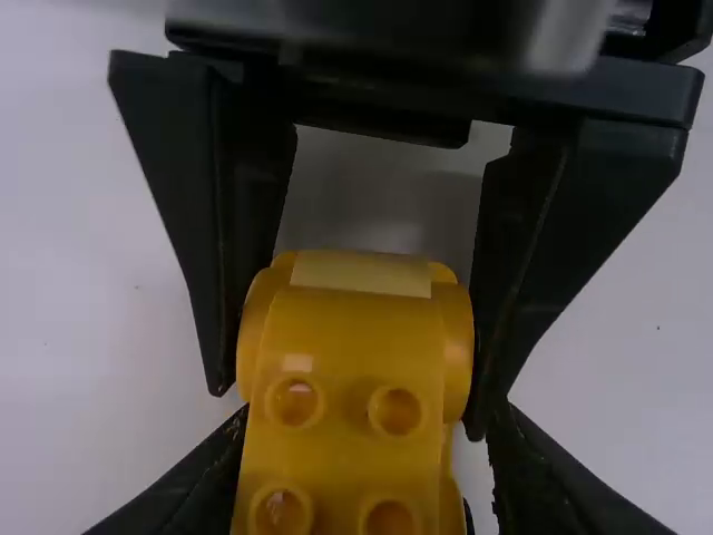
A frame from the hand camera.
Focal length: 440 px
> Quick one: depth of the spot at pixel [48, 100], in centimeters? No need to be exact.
The camera is 16 centimeters from the spot at pixel [48, 100].
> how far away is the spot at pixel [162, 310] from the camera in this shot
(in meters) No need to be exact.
The spot at pixel [162, 310] sits about 0.13 meters away.
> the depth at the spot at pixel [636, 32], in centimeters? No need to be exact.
Approximately 8 centimeters.
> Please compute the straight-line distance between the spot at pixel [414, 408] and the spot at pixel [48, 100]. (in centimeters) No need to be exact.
Somewhere around 17 centimeters.
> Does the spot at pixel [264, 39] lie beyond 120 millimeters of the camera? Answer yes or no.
no
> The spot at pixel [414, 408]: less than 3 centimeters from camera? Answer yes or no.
no
